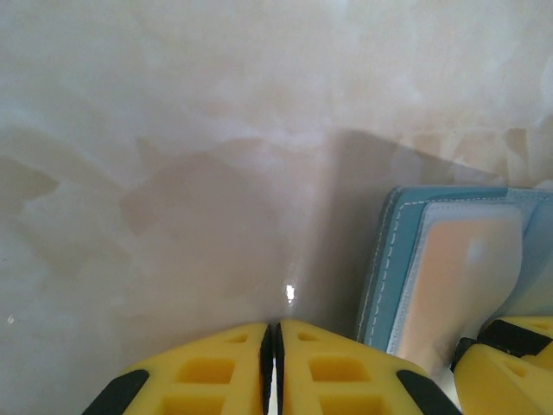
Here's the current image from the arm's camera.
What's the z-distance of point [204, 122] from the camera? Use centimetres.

6.9cm

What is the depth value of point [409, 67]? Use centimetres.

8.2cm

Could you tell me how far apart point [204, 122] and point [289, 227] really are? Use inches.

1.2in

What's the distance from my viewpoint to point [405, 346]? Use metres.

0.095m

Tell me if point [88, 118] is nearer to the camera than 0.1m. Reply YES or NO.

YES

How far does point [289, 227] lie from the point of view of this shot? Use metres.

0.083m

